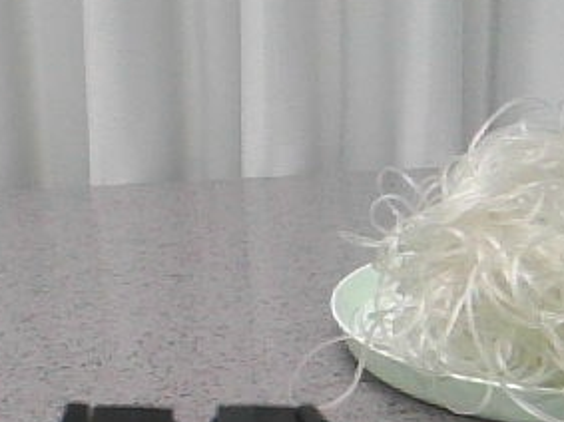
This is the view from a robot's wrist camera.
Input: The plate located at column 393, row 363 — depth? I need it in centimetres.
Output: 38.6 centimetres.
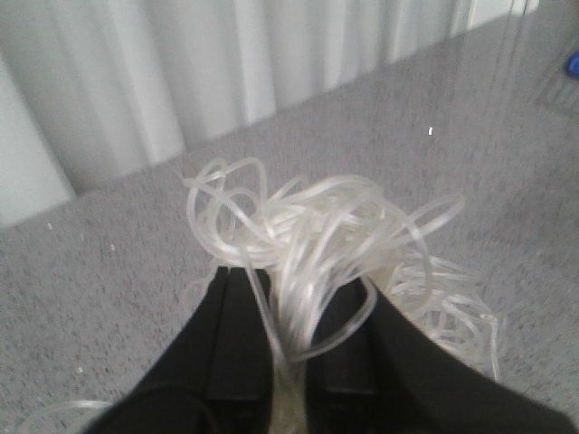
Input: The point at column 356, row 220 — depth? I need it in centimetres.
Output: 12.2 centimetres.
